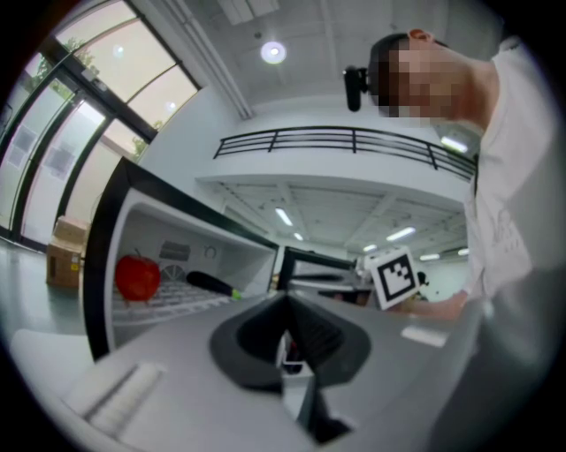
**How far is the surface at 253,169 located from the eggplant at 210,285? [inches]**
85.8 in.

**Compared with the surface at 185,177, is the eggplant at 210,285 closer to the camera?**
Yep.

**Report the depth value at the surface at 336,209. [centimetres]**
312.3 cm.

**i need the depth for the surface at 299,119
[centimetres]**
262.1 cm.

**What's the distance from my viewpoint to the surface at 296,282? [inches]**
7.7 in.

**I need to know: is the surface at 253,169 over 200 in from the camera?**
Nope.

